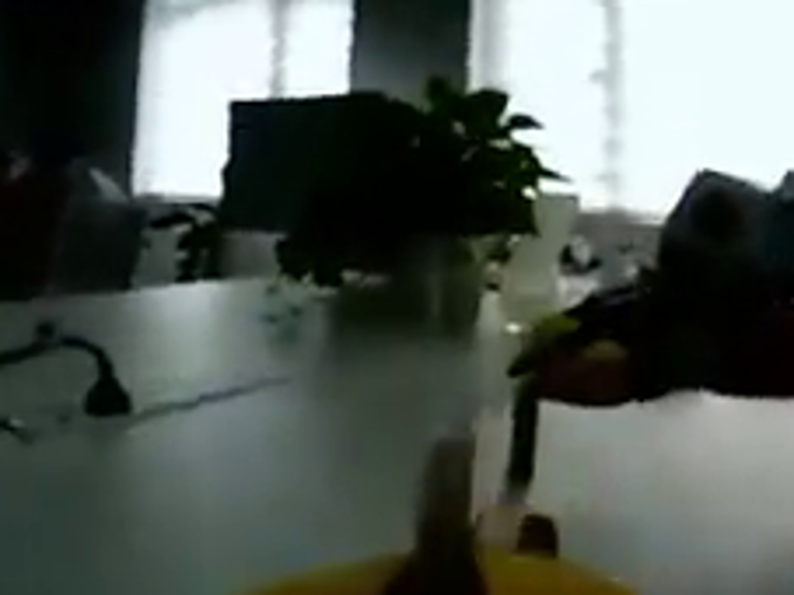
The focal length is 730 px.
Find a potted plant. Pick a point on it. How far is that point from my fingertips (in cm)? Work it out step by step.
Where the fingertips would meet: at (426, 513), depth ≈ 12.4 cm
Potted plant: at (431, 187), depth ≈ 109.7 cm
Ahead = object depth − fingertip depth = 109.7 − 12.4 = 97.3 cm
Right of the fingertips ≈ -1.1 cm
Down from the fingertips ≈ -11.6 cm
Distance = √(ahead² + right² + down²) = √(97.3² + (-1.1)² + (-11.6)²) = 98.0 cm
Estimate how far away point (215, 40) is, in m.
3.899
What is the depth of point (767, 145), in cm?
243.3
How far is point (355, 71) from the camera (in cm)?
333.8
